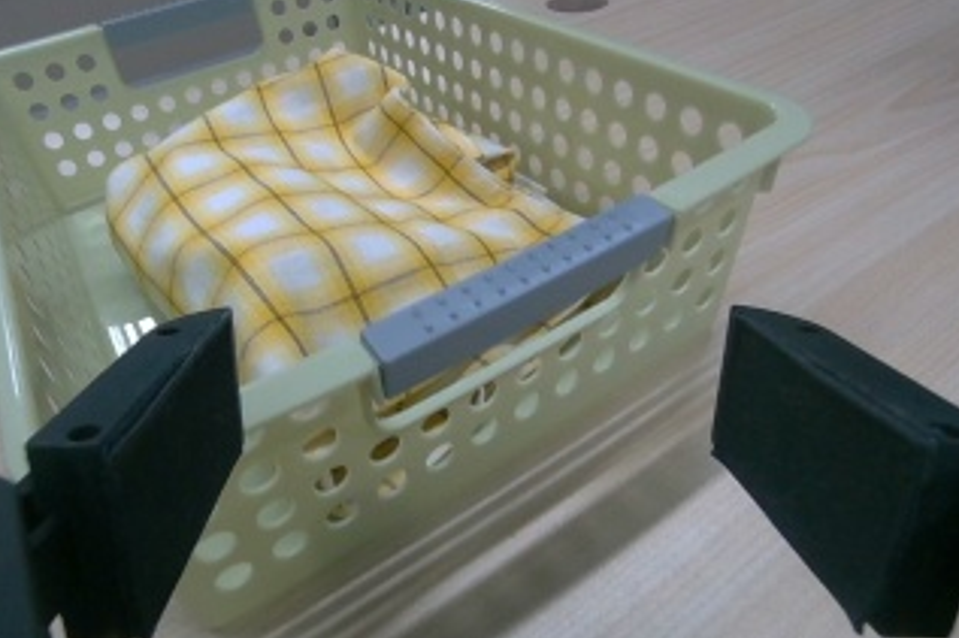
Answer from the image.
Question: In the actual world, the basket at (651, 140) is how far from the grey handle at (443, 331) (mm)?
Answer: 141 millimetres

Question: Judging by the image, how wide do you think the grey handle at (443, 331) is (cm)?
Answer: 1.4 centimetres

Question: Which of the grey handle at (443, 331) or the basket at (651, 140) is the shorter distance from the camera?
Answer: the grey handle

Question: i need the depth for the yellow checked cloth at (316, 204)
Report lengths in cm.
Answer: 24.2 centimetres

